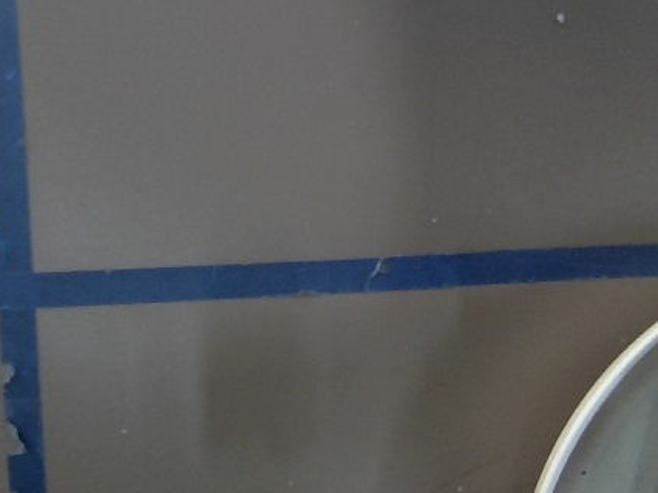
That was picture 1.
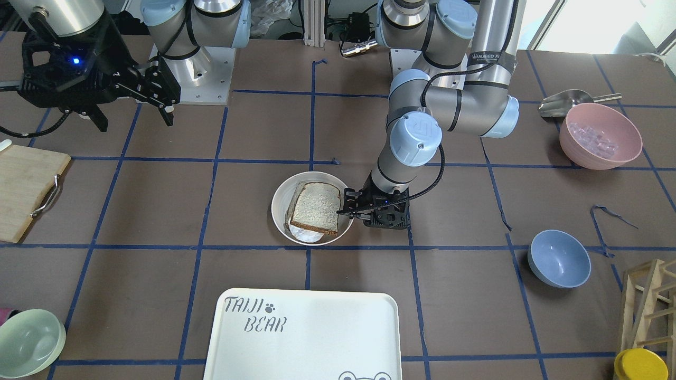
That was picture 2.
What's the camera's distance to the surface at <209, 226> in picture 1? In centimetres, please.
about 19.9cm
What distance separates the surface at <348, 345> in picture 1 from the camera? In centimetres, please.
about 20.7cm
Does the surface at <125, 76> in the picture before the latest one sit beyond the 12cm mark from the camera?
yes
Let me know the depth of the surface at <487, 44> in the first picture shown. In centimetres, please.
about 20.7cm
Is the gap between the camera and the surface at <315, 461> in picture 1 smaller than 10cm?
no
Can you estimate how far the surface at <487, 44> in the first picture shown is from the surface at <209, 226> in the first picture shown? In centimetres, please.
about 9.3cm
